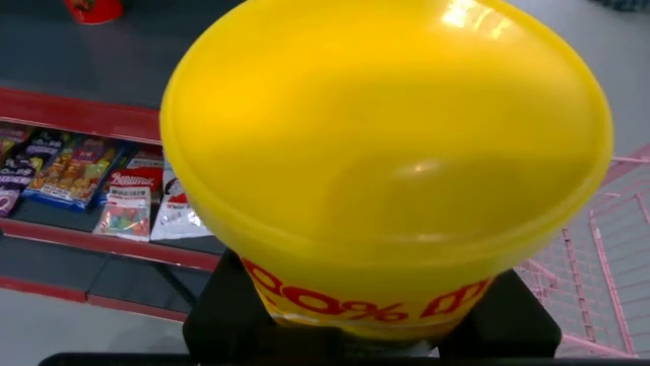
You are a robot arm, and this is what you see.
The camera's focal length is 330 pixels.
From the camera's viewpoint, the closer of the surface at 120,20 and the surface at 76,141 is the surface at 120,20.
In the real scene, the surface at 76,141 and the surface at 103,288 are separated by 50.1 centimetres, point to point.
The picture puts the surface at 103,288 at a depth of 106.2 centimetres.
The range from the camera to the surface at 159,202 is 75.9 centimetres.
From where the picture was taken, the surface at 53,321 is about 106.2 centimetres away.
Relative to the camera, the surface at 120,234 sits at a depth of 73.0 centimetres.
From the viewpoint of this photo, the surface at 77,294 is 105.7 centimetres away.
